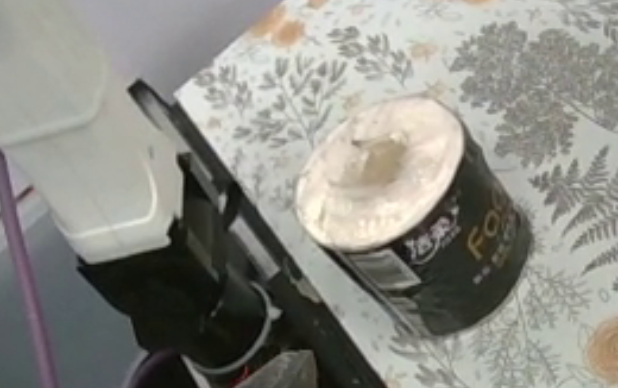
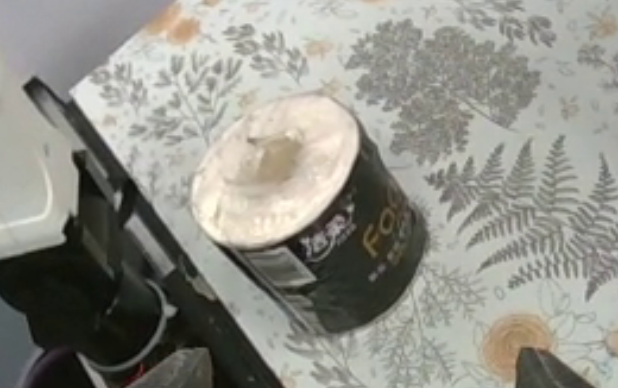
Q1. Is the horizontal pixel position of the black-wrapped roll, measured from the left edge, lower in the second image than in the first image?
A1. yes

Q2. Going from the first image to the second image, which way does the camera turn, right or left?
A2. right

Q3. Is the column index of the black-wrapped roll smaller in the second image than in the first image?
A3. yes

